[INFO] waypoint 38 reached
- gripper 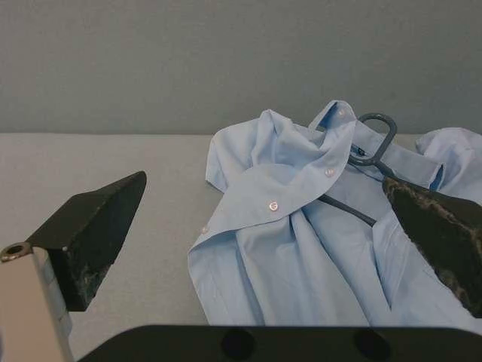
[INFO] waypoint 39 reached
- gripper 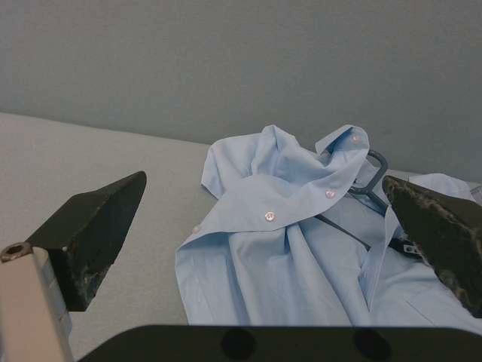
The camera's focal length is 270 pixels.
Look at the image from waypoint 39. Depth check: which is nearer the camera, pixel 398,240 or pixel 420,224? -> pixel 420,224
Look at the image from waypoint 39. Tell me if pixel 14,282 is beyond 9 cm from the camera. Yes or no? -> no
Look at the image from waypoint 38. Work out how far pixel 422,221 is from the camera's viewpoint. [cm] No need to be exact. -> Around 9 cm.
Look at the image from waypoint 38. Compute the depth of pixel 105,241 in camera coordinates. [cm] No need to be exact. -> I'd estimate 9 cm.
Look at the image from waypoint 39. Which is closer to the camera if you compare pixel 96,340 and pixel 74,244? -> Pixel 74,244 is in front.
